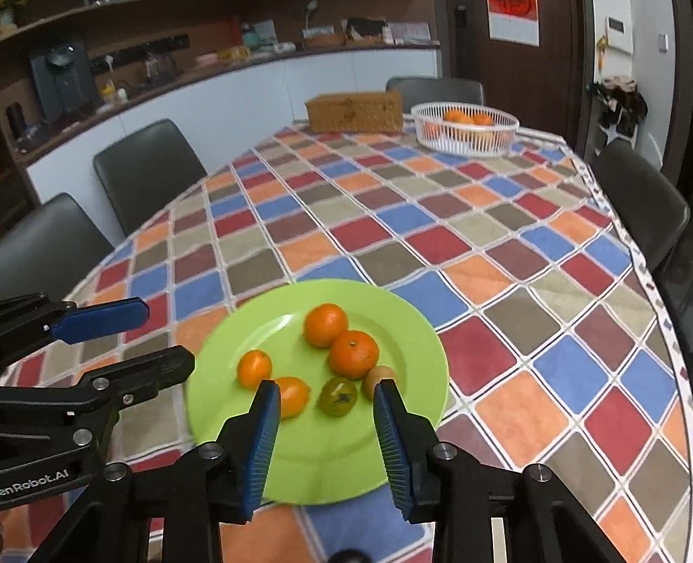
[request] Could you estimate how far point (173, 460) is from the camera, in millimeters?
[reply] 219 mm
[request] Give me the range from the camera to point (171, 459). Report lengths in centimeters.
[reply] 22.0 cm
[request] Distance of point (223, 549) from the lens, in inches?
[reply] 6.5 in
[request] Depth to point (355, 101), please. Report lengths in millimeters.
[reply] 775 mm
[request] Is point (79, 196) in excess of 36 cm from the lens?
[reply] yep
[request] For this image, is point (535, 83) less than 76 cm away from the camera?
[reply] nope
